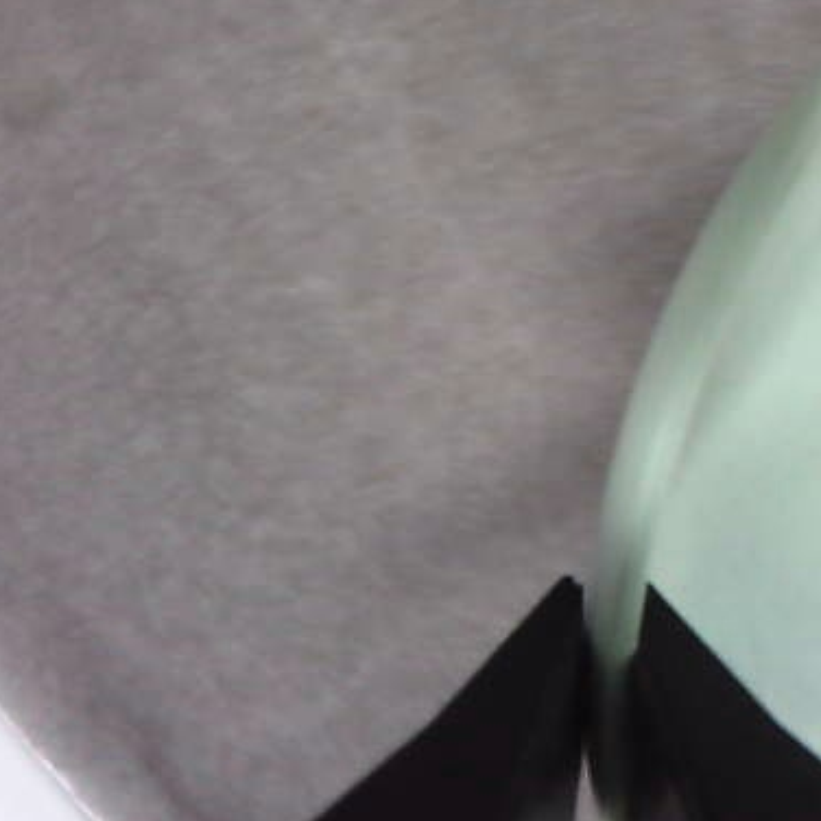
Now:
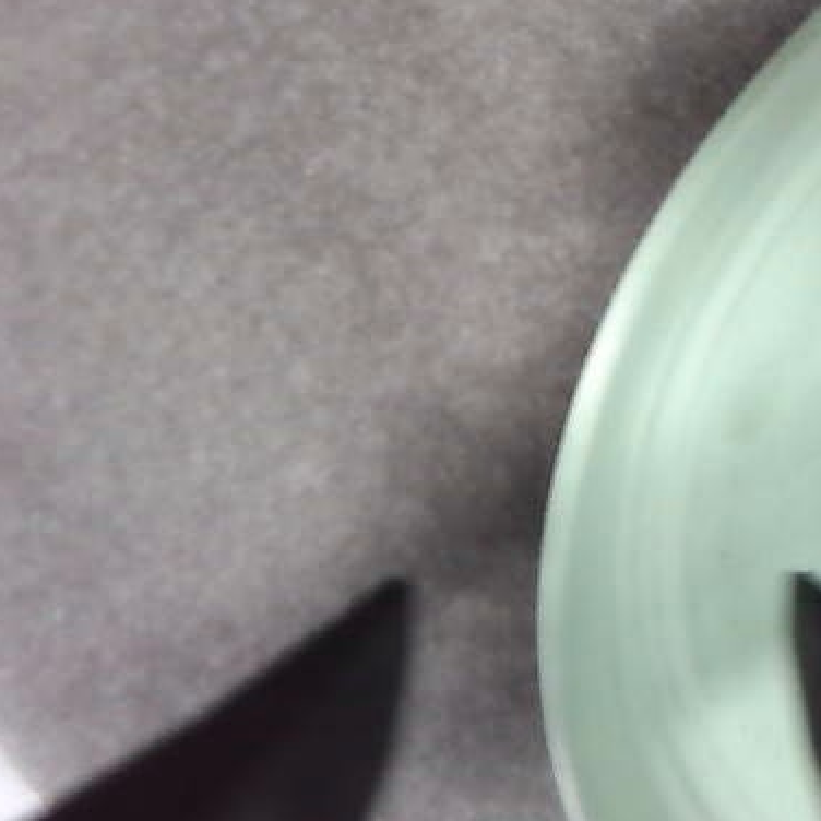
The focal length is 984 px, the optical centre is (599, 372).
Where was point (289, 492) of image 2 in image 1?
[136, 454]
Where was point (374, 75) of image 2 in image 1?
[183, 197]
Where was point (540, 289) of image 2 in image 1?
[293, 319]
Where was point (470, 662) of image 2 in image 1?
[262, 564]
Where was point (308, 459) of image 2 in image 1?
[148, 432]
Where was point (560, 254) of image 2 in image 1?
[304, 297]
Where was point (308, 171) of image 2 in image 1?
[144, 254]
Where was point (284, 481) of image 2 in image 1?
[133, 447]
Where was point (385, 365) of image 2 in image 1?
[196, 370]
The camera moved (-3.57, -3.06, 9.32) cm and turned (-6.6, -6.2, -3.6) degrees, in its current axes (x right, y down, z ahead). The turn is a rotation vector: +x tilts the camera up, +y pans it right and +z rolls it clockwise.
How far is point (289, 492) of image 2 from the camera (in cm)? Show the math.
Match in image 1: (136, 454)
Lens distortion: small
With the camera's turn undone = (136, 454) rotated by (6.6, 6.2, 3.6) degrees = (260, 315)
Shift in y = 315 - 492 = -177 px
Pixels from centre = 315 - 372 = -57 px
Depth = (focal length * move down - pixels from centre * move ahead) / shift = (984 * (-3.06) - (-57) * 9.32) / (-177) = (-3011.04 - (-531.24)) / (-177) = -2479.8 / (-177) = 14.0 cm
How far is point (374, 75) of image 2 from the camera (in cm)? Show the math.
Match in image 1: (183, 197)
Lens distortion: small
With the camera's turn undone = (183, 197) rotated by (6.6, 6.2, 3.6) degrees = (309, 64)
Shift in x = 309 - 374 = -65 px
Pixels from centre = 309 - 599 = -290 px
Depth = (focal length * move right - pixels from centre * move ahead) / shift = (984 * (-3.57) - (-290) * 9.32) / (-65) = (-3512.88 - (-2702.8)) / (-65) = -810.08 / (-65) = 12.5 cm
